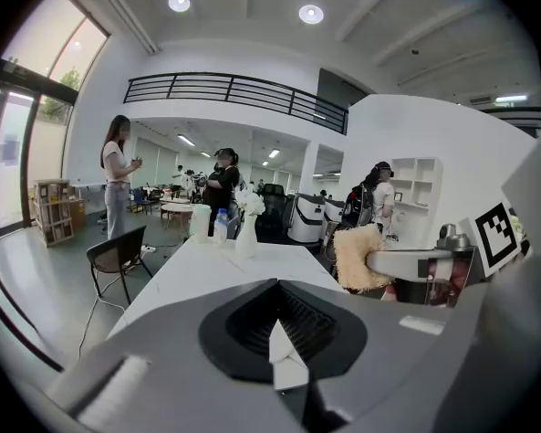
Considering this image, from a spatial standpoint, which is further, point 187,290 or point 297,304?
point 187,290

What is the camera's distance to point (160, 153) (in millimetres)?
4349

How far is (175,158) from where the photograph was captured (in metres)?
4.78

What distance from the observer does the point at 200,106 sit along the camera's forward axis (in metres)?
2.46

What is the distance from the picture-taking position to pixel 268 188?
7.206 feet

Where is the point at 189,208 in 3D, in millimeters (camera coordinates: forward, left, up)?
(1682, 1077, 98)

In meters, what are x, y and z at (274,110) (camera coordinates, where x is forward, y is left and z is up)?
(2.779, -0.069, 2.510)

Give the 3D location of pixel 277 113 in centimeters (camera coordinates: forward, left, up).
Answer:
(280.8, -15.8, 245.2)

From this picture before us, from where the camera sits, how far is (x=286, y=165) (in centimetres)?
520.5

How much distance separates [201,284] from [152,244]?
2.29m

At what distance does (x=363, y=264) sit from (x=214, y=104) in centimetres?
381.7

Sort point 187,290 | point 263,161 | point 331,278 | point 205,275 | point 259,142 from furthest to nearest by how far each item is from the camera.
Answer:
point 263,161 > point 259,142 > point 331,278 > point 205,275 > point 187,290

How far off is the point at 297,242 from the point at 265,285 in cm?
241.4

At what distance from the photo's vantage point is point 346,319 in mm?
53

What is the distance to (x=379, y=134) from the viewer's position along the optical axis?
6.605 feet

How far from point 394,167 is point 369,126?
1.32 meters

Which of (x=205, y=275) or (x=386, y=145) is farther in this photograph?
(x=386, y=145)

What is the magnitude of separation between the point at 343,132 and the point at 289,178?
8.480 feet

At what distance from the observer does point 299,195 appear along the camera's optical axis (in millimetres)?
2474

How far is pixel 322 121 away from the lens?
3135mm

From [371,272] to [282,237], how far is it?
2.00m

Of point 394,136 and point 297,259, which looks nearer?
point 297,259

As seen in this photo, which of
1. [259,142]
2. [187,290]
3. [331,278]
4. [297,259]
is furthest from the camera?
[259,142]
